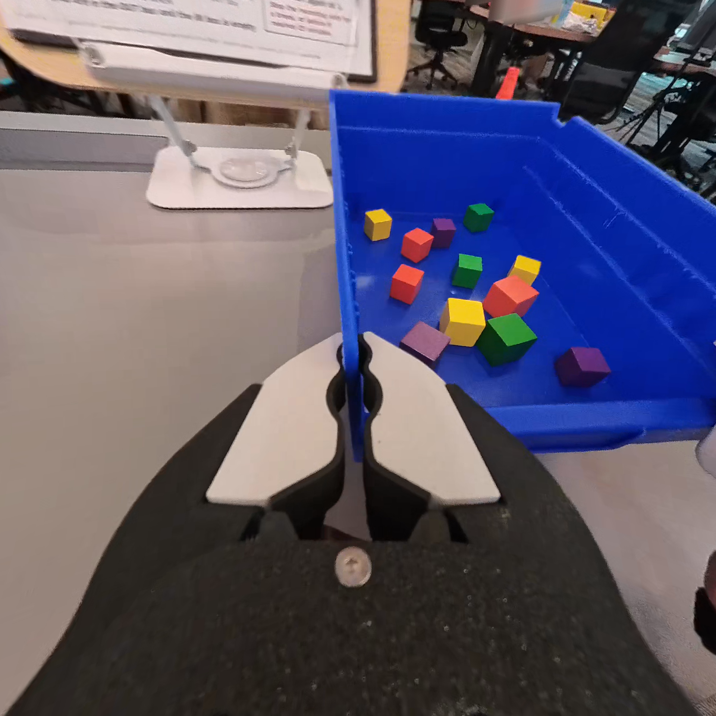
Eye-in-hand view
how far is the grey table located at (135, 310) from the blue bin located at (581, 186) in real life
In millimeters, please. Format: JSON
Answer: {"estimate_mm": 385}
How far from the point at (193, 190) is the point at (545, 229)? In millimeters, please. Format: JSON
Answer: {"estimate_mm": 401}
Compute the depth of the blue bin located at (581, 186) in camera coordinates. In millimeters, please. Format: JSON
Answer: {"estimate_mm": 243}
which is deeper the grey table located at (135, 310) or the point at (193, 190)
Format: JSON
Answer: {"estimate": "point at (193, 190)"}
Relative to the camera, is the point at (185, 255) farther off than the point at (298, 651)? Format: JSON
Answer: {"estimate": true}
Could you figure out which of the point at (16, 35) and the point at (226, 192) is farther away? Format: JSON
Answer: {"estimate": "point at (226, 192)"}
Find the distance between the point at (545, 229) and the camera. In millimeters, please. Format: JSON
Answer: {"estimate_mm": 278}
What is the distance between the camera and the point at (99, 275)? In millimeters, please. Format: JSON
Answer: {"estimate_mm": 277}
